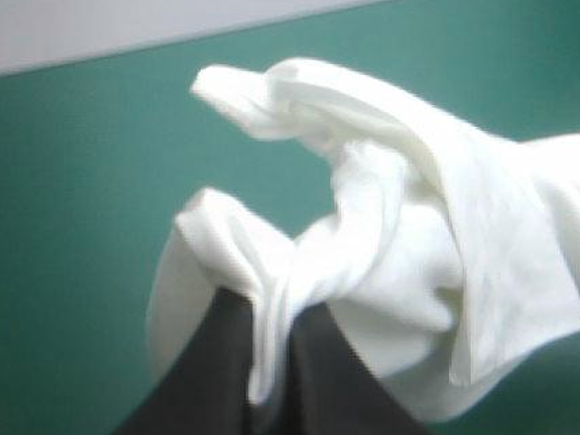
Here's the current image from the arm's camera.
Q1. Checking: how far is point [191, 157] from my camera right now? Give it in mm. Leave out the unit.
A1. 580

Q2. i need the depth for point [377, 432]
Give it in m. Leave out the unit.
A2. 0.076

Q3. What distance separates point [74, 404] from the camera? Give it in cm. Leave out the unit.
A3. 48.5

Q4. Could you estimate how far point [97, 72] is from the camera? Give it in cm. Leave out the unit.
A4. 60.7

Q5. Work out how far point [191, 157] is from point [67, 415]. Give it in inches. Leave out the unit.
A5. 8.8

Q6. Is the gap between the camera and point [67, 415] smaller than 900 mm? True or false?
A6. true

